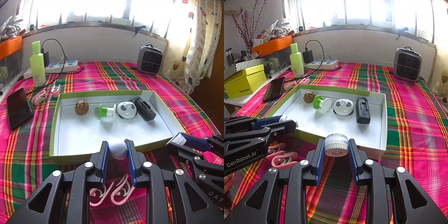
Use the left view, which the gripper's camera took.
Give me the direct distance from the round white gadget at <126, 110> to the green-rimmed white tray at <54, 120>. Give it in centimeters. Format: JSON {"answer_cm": 14.6}
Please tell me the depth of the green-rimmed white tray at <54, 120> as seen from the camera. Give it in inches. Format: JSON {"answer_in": 6.3}
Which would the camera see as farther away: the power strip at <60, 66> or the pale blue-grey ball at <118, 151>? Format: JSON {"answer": "power strip"}
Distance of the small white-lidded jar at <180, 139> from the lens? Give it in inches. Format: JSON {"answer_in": 4.7}
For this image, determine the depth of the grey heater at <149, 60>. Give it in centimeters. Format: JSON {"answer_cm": 41.0}
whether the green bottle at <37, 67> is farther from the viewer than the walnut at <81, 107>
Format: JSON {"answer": true}
